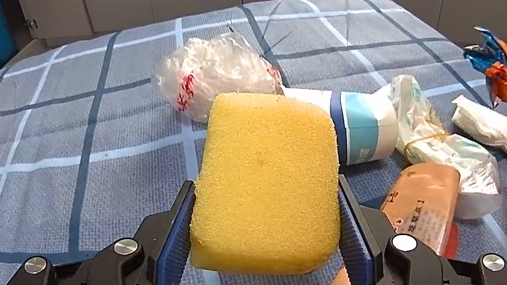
Of the yellow sponge and the blue checked tablecloth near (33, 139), the one in front from the camera's view is the yellow sponge.
The yellow sponge measures 4.9cm across.
In the real scene, the yellow sponge near (265, 180) and the blue checked tablecloth are separated by 30.9cm, point to point.
